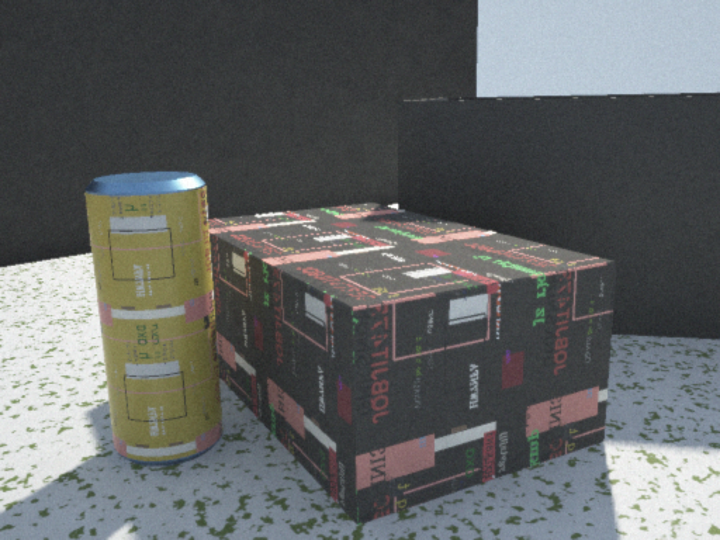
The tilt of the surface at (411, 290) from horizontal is 1°.
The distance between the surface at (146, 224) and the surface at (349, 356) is 0.107 m.
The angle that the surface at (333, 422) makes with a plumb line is 0°.
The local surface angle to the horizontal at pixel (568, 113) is 90°.
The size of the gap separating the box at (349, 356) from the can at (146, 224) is 0.021 m.
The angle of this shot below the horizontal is 14°.
